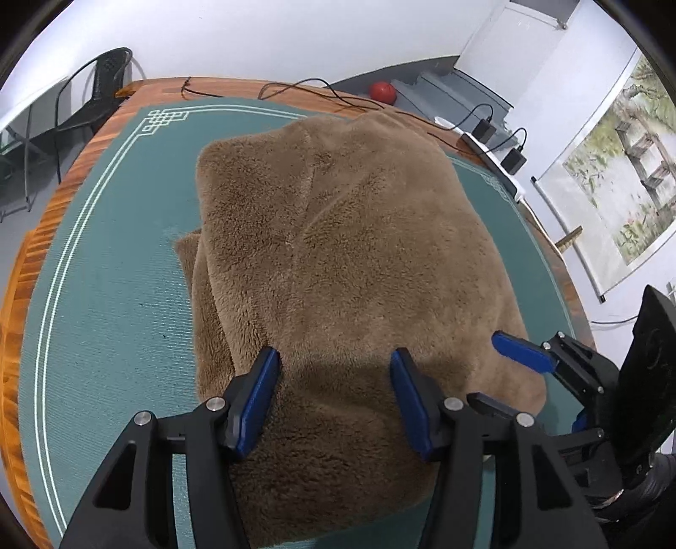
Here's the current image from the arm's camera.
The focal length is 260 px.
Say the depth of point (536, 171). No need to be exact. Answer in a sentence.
Point (536, 171) sits about 103 centimetres away.

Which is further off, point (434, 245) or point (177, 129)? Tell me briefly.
Point (177, 129), by depth.

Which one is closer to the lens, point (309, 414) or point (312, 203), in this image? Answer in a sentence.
Point (309, 414) is closest.

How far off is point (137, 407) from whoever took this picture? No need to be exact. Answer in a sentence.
It's roughly 11 centimetres from the lens.

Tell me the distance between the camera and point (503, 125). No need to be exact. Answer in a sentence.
Its depth is about 116 centimetres.

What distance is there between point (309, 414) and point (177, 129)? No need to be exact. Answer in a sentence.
It comes to 35 centimetres.

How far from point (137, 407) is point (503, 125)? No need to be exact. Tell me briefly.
Around 195 centimetres, point to point.

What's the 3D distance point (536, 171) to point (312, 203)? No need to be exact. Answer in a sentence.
My estimate is 161 centimetres.

